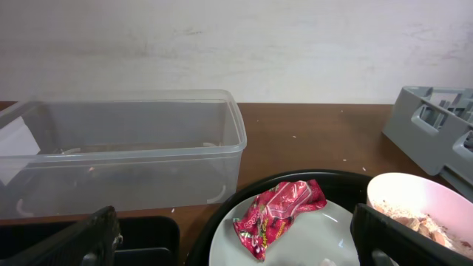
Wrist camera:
**Suppose a sheet of paper hides the photo's left half. Would most of the bowl near [409, 191] be hidden?**
No

**If this photo were printed as a transparency, would the bowl near [409, 191] appear on the right or left when viewed face-down?**
Left

**When laying out callouts, which side of the red wrapper, right or left, is farther from the gripper?**
Right

